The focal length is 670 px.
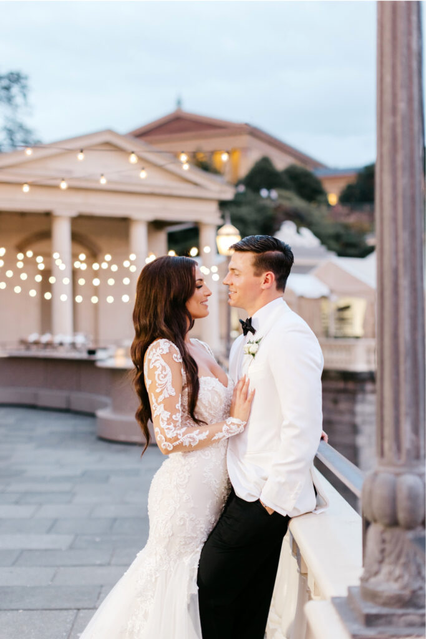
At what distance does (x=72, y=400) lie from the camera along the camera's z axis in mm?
13562

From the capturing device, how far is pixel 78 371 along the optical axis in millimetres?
13805

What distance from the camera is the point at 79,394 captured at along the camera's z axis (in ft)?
44.3

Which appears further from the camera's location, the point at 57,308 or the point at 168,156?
the point at 168,156

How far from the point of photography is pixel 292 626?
109 inches

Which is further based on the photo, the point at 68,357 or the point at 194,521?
the point at 68,357

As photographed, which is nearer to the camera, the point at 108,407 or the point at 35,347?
the point at 108,407

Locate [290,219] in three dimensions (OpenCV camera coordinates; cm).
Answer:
(530, -685, 4609)

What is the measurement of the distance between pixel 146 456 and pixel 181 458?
6356 millimetres

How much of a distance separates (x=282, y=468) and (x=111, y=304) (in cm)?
2859

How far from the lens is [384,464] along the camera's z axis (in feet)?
5.23

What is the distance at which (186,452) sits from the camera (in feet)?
9.10

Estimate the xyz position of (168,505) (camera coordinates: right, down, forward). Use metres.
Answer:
(-0.18, 0.76, 2.75)

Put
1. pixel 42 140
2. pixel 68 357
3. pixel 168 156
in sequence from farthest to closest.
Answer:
1. pixel 42 140
2. pixel 168 156
3. pixel 68 357

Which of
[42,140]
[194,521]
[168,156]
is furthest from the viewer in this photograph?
[42,140]

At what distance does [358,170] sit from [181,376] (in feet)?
251

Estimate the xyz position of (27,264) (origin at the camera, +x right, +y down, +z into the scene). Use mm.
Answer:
(-7878, -2313, 28531)

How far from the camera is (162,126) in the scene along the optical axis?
75.9 meters

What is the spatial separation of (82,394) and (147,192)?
16.3 metres

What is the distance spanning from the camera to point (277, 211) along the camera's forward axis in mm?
45250

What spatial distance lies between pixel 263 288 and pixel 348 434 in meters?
20.8

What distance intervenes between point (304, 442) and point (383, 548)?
0.68 metres

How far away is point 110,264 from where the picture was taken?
3114 cm
